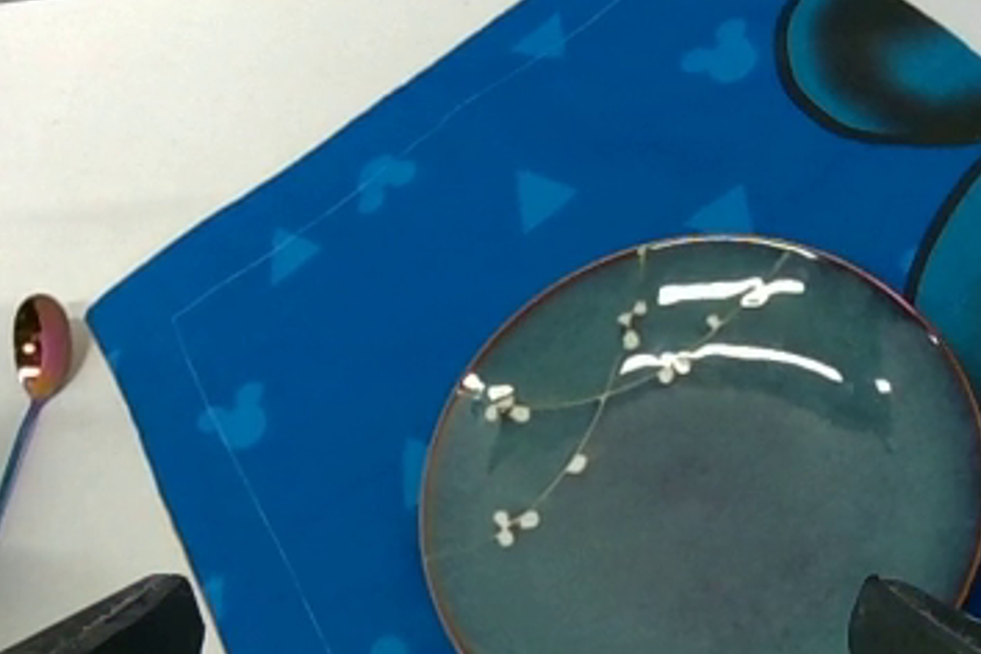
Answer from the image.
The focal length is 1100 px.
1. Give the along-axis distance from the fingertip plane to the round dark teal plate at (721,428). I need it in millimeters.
roughly 207 millimeters
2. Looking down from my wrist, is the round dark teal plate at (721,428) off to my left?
no
